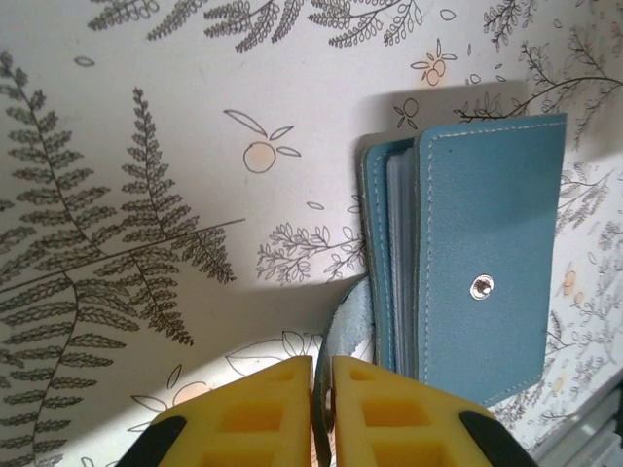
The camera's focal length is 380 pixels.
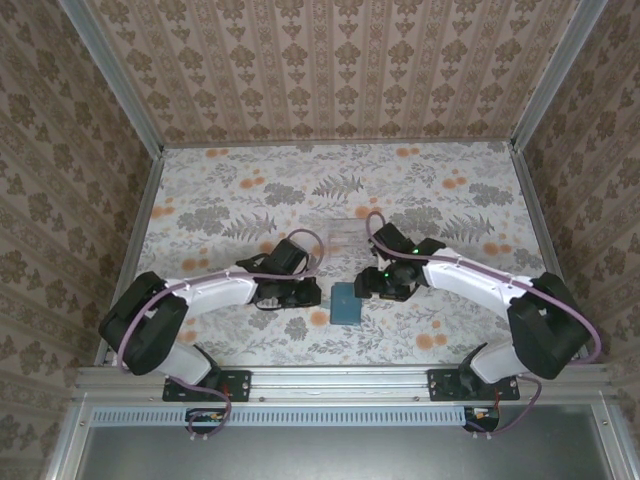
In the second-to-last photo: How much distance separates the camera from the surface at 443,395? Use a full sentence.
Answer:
The distance from the camera to the surface at 443,395 is 6.9 cm.
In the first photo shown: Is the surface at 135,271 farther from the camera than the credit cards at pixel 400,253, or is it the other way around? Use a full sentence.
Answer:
Between the credit cards at pixel 400,253 and the surface at 135,271, the one that lies farther from the camera is the credit cards at pixel 400,253.
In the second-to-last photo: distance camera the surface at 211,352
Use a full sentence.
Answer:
As far as I can tell, the surface at 211,352 is 10.1 cm from the camera.
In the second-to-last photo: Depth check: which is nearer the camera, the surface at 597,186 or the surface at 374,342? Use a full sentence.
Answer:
The surface at 597,186 and the surface at 374,342 differ in depth, and the closer of them is the surface at 374,342.
